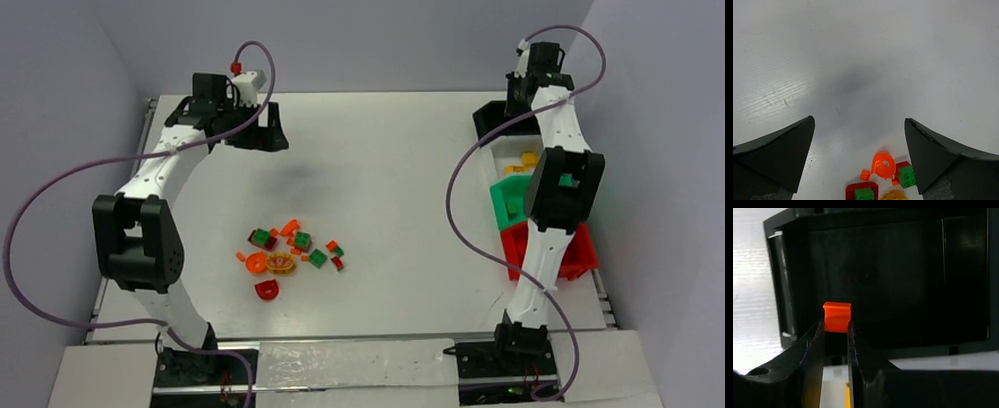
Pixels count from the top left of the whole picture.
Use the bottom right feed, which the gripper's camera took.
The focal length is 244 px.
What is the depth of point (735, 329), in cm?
26.2
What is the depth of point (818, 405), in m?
0.12
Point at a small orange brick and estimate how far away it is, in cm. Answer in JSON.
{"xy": [837, 315], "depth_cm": 14.3}
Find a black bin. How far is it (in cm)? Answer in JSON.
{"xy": [889, 208], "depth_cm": 16.9}
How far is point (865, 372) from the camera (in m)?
0.07
